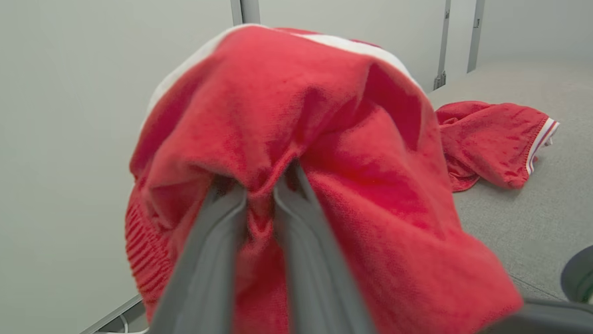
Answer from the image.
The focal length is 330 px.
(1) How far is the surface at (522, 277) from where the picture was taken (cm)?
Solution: Close to 39 centimetres.
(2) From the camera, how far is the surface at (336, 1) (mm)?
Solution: About 876 millimetres from the camera.
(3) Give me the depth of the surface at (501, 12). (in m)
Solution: 1.22 metres or so.
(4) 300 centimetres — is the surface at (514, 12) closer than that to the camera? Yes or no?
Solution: yes
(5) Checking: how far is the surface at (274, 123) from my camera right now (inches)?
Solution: Somewhere near 3 inches.
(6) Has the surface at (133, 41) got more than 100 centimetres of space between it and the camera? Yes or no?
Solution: no
